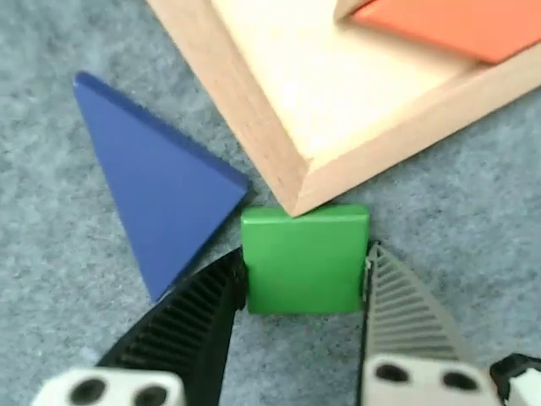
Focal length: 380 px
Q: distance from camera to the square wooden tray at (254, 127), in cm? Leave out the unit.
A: 9.1
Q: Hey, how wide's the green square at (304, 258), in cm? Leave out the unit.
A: 3.4
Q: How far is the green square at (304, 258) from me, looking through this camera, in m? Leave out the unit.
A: 0.107
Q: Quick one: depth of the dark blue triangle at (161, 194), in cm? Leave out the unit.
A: 9.5
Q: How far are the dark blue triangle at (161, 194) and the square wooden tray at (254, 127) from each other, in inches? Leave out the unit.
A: 1.1
